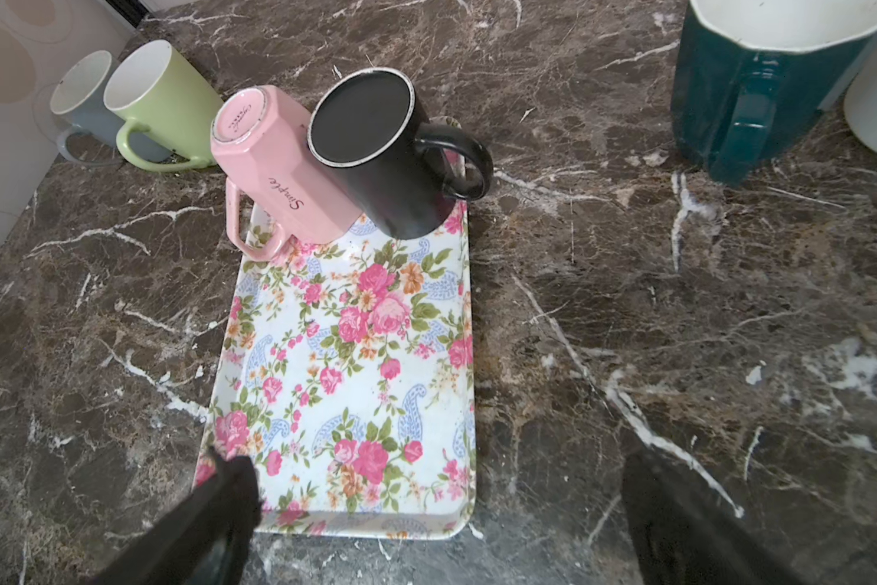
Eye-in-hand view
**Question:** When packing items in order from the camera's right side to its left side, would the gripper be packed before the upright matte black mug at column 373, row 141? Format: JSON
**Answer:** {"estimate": "yes"}

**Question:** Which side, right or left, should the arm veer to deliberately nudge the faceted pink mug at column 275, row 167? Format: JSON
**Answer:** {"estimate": "left"}

